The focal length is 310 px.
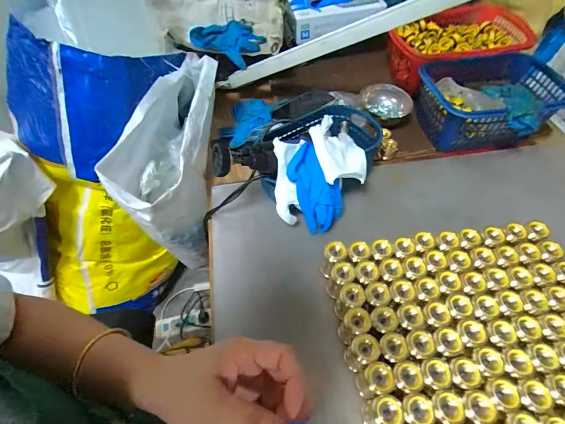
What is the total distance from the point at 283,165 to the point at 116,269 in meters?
0.64

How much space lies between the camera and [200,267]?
902 mm

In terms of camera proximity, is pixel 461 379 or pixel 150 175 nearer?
pixel 461 379

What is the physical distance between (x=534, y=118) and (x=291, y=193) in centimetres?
43.2

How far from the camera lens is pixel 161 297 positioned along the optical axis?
1.02m

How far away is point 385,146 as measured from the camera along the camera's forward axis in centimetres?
60.7

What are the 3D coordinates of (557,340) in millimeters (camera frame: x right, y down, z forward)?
(322, 150, 364)

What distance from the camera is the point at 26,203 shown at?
589 mm

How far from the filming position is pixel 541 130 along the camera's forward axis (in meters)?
0.64

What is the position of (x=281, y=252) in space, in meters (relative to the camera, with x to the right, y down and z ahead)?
(-0.002, 0.069, 0.520)

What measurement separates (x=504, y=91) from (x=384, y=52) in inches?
14.47

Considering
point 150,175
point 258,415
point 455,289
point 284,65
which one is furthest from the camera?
point 284,65

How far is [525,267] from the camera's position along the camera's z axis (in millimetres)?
417

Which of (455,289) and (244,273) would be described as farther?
(244,273)

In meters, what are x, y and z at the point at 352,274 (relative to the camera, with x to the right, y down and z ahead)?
(0.093, 0.083, 0.411)

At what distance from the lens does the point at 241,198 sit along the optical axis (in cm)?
57.0

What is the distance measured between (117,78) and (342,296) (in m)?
0.52

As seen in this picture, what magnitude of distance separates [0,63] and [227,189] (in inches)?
28.26

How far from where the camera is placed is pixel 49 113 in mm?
562

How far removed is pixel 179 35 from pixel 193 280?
75.4 centimetres

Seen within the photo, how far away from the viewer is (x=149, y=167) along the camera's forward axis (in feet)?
1.89

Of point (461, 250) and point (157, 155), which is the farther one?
point (157, 155)

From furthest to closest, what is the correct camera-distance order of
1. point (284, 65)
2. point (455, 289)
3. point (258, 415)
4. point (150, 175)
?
point (284, 65), point (150, 175), point (455, 289), point (258, 415)
